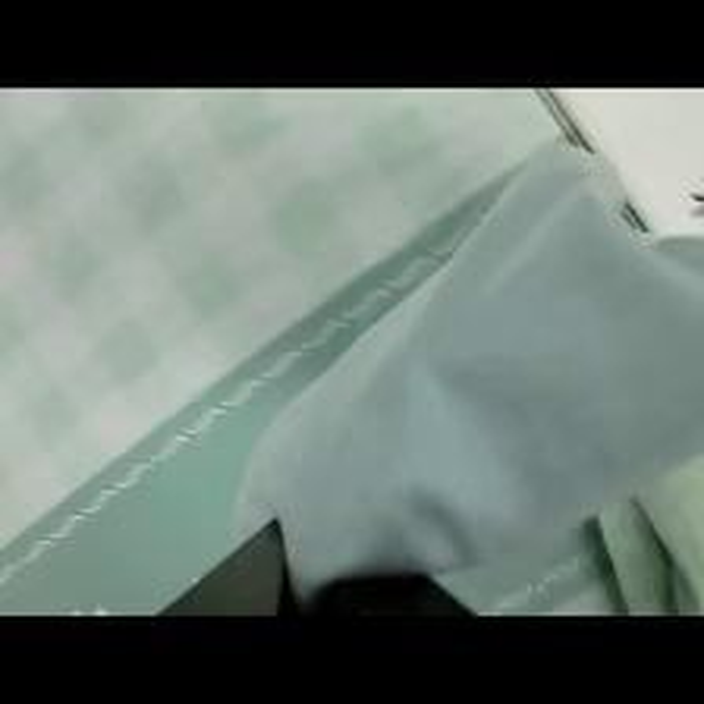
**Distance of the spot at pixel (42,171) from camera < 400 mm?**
nope

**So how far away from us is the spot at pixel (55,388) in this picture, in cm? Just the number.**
57.1

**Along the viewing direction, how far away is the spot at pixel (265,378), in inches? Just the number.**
20.9

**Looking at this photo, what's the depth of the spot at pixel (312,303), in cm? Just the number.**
52.0

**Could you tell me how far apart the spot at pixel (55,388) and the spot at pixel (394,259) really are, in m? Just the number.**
0.284

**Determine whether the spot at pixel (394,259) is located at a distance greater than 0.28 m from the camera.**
yep

